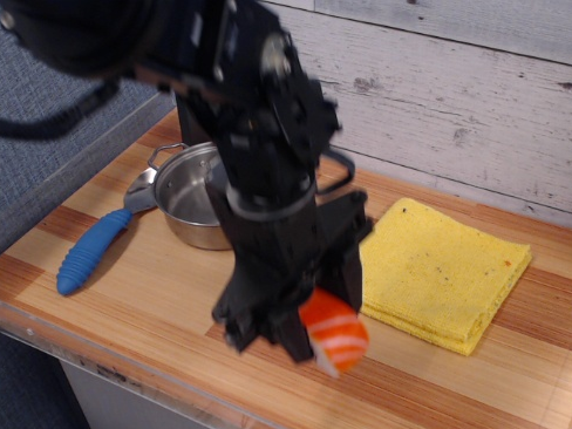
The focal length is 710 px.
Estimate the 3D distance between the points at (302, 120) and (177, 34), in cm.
8.1
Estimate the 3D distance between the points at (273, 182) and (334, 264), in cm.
8.3
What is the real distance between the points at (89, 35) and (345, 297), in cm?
22.5
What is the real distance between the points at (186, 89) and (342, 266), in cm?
14.7
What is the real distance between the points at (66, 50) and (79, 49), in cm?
0.4
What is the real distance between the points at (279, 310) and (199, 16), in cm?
15.7
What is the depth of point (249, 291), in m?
0.34
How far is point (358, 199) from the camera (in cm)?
36.5
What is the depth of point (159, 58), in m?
0.21
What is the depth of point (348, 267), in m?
0.37
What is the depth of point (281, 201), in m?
0.30
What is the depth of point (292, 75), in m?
0.27
